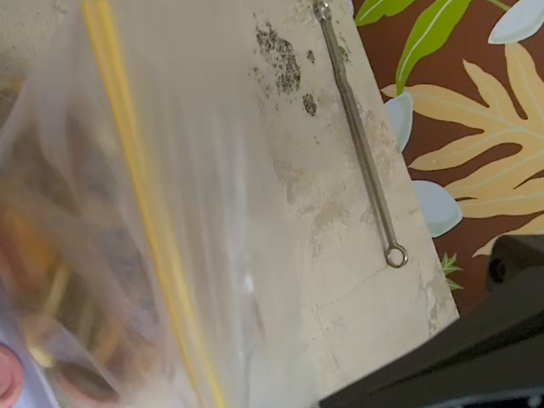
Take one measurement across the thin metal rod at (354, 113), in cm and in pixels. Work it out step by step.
True size ≈ 24.7 cm
Opposite edges: (322, 1), (399, 266)
Size in the image = √((399 - 322)² + (266 - 1)²) = 276 px
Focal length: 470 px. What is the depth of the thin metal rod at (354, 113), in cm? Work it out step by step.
Distance from the camera = focal length · true size / size in the image = 470 · 24.7 / 276 = 42.1 cm
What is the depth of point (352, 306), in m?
0.39
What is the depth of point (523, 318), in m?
0.11
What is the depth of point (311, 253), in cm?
36.3
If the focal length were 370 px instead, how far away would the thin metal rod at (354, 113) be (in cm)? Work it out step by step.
Distance from the camera = focal length · true size / size in the image = 370 · 24.7 / 276 = 33.1 cm
